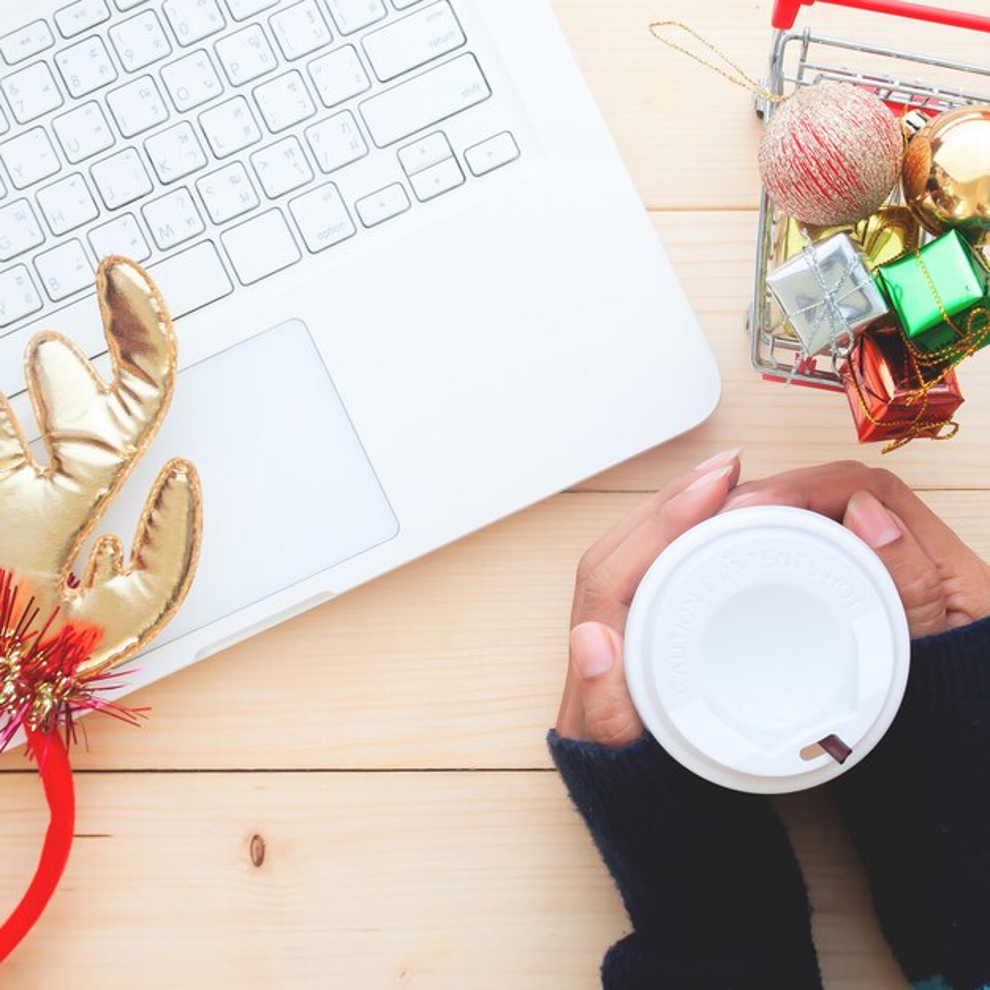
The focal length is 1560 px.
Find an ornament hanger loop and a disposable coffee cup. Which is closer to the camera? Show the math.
Ornament hanger loop: at (714, 65), depth: about 61.5 cm
Disposable coffee cup: at (767, 650), depth: about 53.7 cm
Comparison: 53.7 < 61.5
Answer: disposable coffee cup
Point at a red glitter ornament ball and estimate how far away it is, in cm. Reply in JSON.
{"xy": [831, 154], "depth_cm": 46.8}
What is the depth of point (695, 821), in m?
0.60
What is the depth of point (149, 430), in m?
0.58
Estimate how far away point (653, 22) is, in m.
0.62
